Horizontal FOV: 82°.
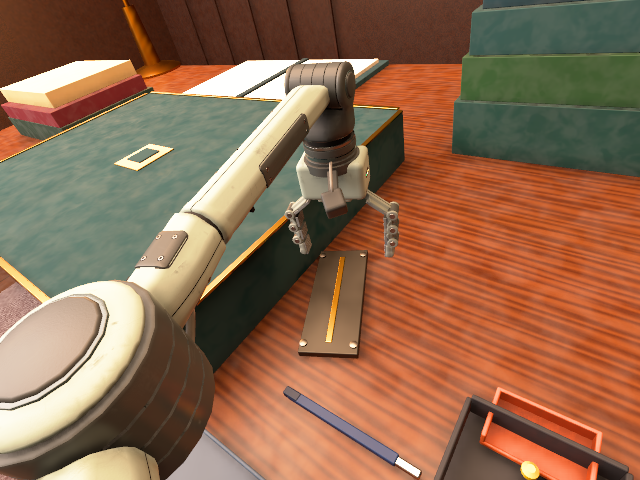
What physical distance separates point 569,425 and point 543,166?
0.585 meters

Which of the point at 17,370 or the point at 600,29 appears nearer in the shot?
the point at 17,370

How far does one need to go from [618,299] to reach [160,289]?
607 millimetres

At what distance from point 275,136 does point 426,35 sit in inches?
99.41

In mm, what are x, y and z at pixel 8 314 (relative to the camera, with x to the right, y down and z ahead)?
(-1642, 393, 1924)

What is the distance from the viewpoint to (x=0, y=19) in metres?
2.774

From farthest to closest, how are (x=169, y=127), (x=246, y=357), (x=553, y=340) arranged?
(x=169, y=127), (x=246, y=357), (x=553, y=340)

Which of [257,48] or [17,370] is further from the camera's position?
[257,48]

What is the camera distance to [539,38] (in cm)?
68.0

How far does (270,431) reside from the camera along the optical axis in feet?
1.544

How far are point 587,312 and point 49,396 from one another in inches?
24.03

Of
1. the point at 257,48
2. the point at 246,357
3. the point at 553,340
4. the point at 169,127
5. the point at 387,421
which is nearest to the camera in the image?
the point at 387,421

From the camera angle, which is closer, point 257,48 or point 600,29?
point 600,29

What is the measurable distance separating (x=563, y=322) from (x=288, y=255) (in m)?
0.420

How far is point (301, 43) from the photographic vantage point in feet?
9.683

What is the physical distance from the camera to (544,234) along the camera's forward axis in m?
0.641

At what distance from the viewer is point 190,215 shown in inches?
9.38

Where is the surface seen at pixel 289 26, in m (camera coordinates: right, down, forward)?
(-0.244, -1.707, 2.918)

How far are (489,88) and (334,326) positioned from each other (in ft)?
1.977

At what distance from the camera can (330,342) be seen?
54.1cm

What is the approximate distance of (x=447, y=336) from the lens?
0.526 m

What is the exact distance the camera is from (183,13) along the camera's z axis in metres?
3.492

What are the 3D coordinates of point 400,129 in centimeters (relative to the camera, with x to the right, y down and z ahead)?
(18.9, -25.9, 85.5)
